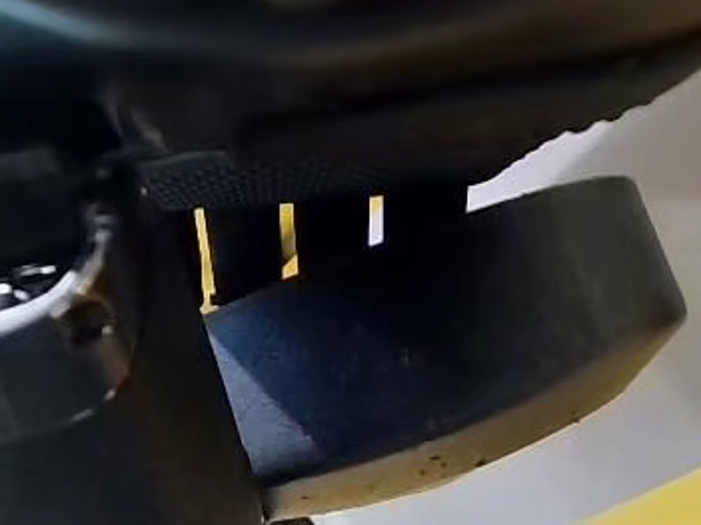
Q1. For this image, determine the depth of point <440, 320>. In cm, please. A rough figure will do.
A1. about 9 centimetres

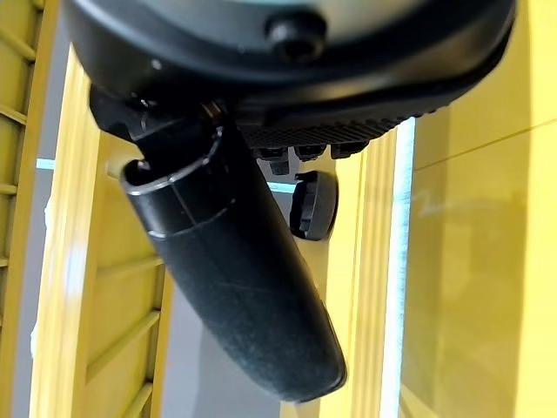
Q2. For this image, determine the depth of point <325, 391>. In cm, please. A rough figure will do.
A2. about 9 centimetres

